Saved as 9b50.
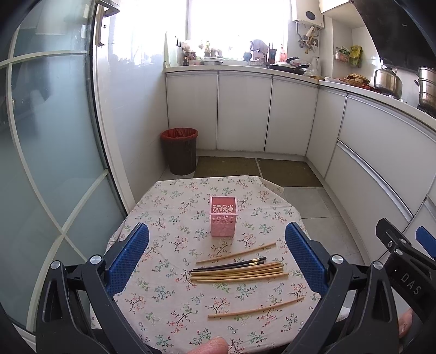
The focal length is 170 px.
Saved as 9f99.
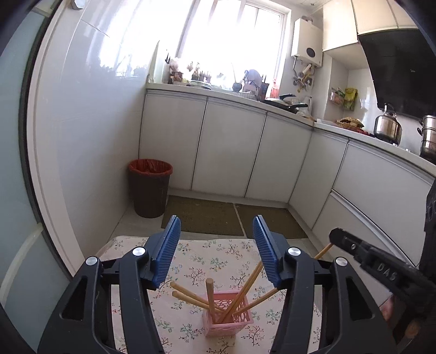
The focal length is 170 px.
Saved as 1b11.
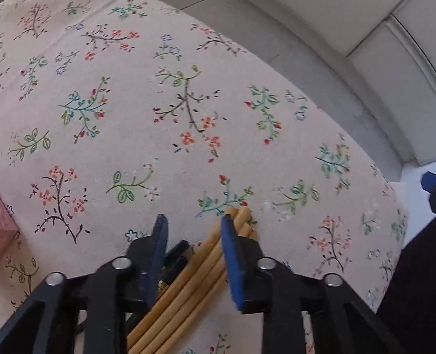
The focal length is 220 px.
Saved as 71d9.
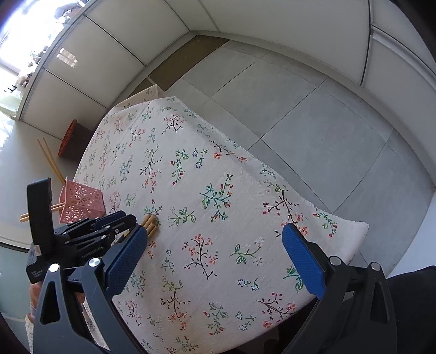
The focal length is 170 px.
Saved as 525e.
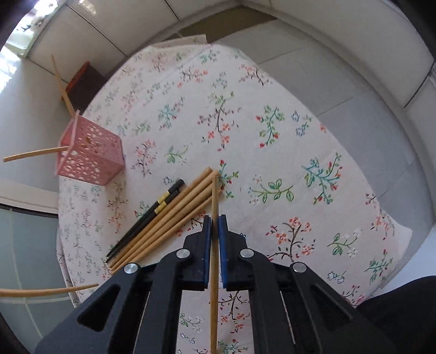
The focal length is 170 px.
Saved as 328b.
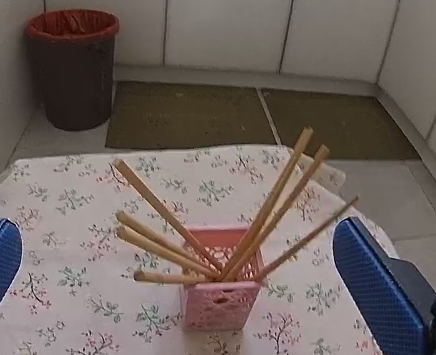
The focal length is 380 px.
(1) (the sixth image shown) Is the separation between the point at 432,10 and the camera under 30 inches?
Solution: No
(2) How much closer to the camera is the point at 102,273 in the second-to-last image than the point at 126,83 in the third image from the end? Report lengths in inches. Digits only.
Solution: 27.0
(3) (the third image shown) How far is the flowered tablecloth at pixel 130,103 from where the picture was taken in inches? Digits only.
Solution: 6.1
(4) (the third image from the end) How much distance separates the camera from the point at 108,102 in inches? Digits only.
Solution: 36.3
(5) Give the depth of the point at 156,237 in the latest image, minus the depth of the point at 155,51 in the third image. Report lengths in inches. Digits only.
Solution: 4.6
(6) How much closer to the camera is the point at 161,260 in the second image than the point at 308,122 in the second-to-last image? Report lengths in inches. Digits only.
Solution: 3.2
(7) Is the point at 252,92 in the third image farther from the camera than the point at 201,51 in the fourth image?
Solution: No
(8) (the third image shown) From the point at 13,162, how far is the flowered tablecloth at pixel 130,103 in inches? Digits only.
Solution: 4.3
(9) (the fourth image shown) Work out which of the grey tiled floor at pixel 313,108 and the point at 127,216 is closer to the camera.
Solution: point at 127,216
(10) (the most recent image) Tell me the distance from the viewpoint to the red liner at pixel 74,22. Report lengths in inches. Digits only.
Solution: 40.5
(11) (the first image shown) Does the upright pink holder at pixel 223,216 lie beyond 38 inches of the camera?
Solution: No
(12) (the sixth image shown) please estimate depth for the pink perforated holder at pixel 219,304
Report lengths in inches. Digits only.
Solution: 14.5
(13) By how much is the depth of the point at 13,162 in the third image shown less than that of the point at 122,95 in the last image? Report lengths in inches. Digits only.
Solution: 43.2
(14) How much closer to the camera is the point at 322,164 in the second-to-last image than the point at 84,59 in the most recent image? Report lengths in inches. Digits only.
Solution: 30.4
